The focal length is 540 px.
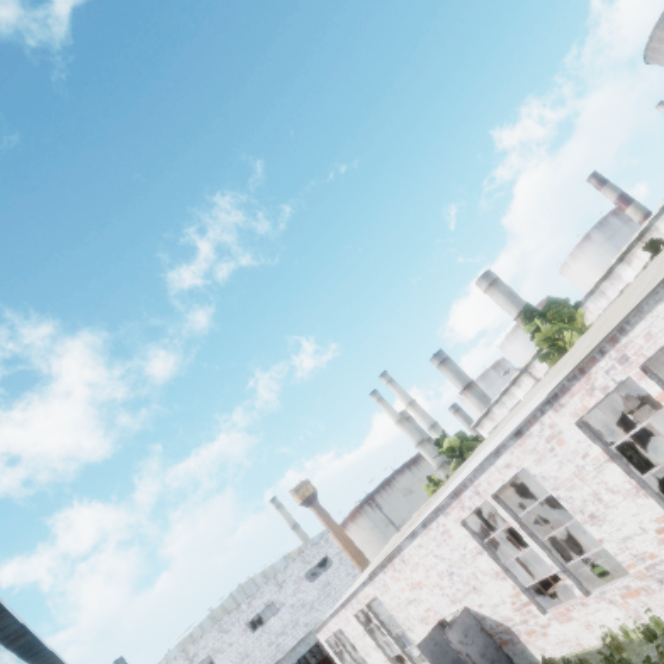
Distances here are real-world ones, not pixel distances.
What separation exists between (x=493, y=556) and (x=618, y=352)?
7.85 metres

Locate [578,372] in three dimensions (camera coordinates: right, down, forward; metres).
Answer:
(4.71, 0.81, 9.96)

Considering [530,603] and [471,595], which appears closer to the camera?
[530,603]

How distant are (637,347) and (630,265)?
1507 inches

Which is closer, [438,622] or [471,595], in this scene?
[471,595]

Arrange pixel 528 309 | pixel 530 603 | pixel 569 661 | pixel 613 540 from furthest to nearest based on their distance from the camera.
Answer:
pixel 528 309 > pixel 530 603 > pixel 569 661 > pixel 613 540

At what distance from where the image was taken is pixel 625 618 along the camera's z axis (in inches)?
450

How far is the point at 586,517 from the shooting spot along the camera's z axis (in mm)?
11165

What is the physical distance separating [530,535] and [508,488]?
13.9 ft

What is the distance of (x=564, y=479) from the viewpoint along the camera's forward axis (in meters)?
11.2

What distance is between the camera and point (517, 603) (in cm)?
1426

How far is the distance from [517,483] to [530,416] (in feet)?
22.8

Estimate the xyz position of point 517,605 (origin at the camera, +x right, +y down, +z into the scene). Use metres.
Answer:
(5.19, 7.64, 14.30)

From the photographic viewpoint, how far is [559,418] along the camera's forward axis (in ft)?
35.1

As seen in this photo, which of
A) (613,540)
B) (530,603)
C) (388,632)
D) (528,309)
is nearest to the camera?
(613,540)

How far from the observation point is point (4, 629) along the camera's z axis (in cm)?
854

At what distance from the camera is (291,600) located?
4726 centimetres

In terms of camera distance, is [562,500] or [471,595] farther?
[471,595]

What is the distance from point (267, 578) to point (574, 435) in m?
43.5

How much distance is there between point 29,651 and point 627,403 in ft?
44.5

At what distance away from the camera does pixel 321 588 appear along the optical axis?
4841cm

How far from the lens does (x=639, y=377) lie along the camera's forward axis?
9056 mm

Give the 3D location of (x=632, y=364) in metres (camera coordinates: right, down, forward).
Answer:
(5.26, 0.59, 9.06)
